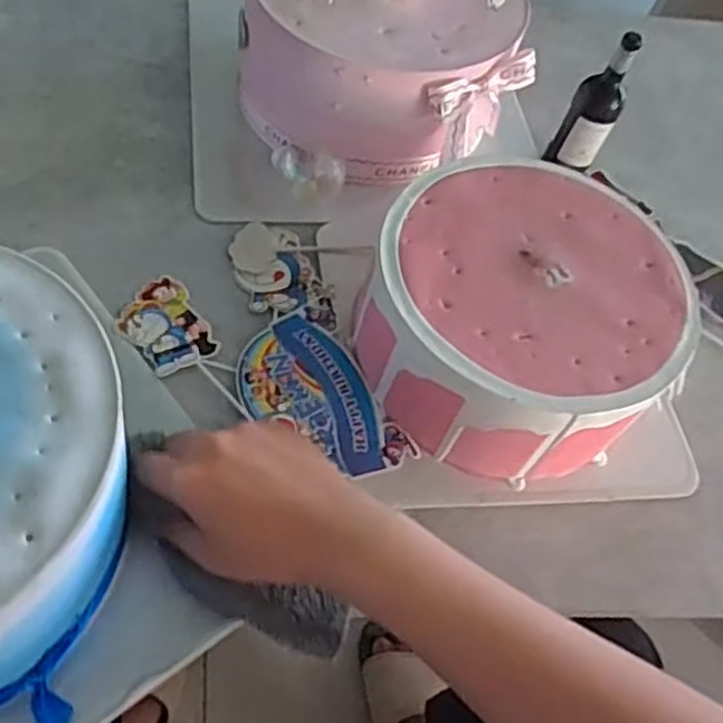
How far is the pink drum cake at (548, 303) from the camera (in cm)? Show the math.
Edge pixels: (353, 323), (699, 323)
Physical span ≈ 20.3 cm
Apparent span = 699 − 353 = 346 px
Focal length ≈ 790 px
Distance from the camera = focal length × physical span / apparent span = 790 × 20.3 / 346 = 46.3 cm
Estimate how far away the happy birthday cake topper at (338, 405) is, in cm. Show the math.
Edge pixels: (271, 322), (377, 473)
Physical span ≈ 11.0 cm
Apparent span = √((377 − 271)² + (473 − 322)²) = 184 px
Distance from the camera = focal length × physical span / apparent span = 790 × 11.0 / 184 = 47.2 cm
